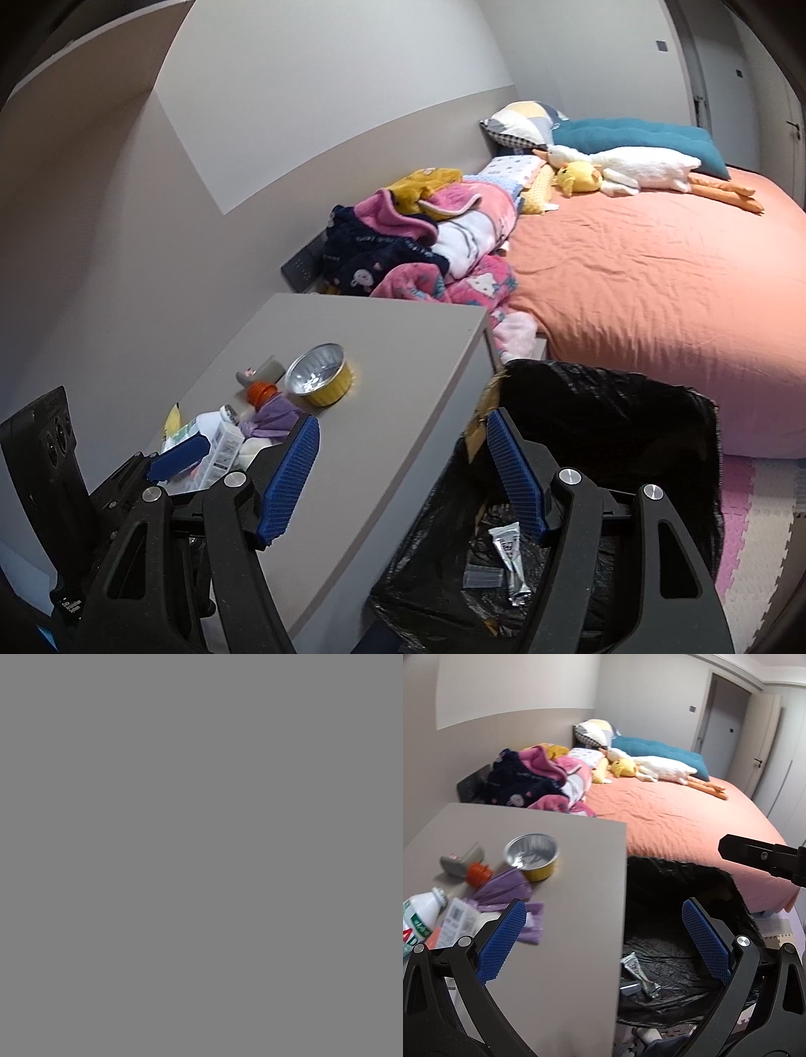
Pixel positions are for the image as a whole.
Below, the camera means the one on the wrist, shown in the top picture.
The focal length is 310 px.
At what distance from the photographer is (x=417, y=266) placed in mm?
553

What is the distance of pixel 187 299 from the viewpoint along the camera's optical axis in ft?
1.637

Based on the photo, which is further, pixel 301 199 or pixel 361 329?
pixel 301 199

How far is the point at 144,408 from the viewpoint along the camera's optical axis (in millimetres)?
439

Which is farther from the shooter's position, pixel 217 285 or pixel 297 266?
pixel 297 266

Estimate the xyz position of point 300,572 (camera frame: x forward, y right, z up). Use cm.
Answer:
(21.1, -9.4, -21.3)

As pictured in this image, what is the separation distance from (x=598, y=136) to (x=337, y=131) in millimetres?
1363

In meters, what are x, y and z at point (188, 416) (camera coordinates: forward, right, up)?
(0.454, -0.395, -0.143)

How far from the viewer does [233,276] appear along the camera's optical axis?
576mm

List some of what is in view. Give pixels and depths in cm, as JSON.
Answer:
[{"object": "black liner", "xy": [630, 417], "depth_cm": 31.7}, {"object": "foil cup", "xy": [318, 375], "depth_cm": 39.6}, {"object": "grey nightstand", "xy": [404, 363], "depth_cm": 35.5}, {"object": "squeezed tube", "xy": [508, 546], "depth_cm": 38.6}, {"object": "crumpled purple wrapper", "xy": [275, 415], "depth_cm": 33.6}]

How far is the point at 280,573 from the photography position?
0.212 metres

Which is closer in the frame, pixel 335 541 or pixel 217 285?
pixel 335 541

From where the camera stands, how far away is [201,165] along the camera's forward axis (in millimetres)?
455

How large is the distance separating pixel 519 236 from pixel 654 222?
52.5cm

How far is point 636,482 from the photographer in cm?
36.1

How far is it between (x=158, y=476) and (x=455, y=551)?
1.339 feet

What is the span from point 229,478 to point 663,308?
855mm

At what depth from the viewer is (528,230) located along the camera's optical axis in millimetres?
980
